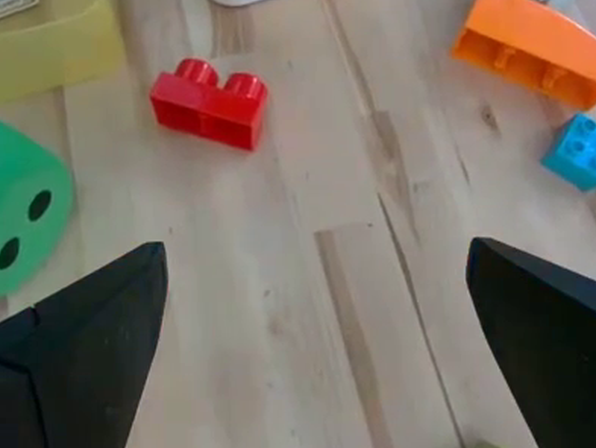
Disregarding distance from the camera, which is smaller: the blue block seen at (x=586, y=149) or the orange block seen at (x=539, y=41)?
The blue block.
Taking the orange block seen at (x=539, y=41) as the reference point, is the small red brick seen at (x=208, y=102) to the right or to the left in the picture?
Left.
Does the blue block seen at (x=586, y=149) need moving right or left to be centred horizontally in the frame?
Left.
